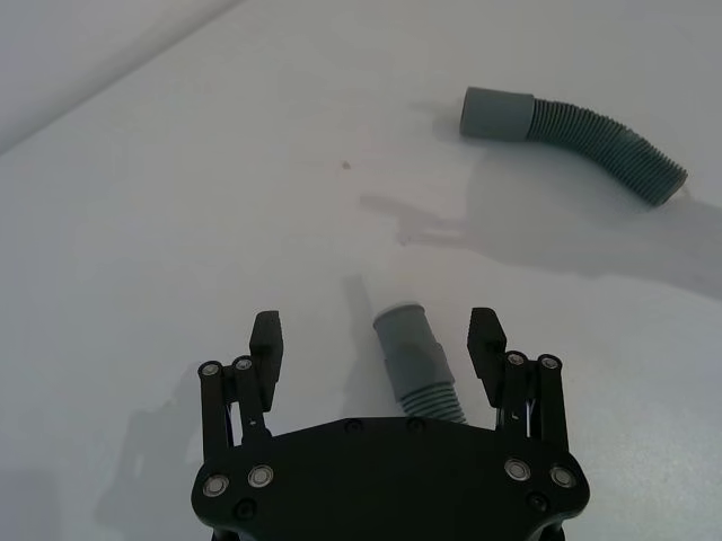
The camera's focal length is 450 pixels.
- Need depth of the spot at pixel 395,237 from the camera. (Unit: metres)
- 0.263m
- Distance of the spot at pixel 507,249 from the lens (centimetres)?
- 27.0cm
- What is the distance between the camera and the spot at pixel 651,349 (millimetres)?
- 246mm
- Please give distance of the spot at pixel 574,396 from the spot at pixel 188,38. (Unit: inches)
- 13.6in
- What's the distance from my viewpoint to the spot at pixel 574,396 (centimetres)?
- 22.8cm
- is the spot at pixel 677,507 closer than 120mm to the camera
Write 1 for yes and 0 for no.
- 0
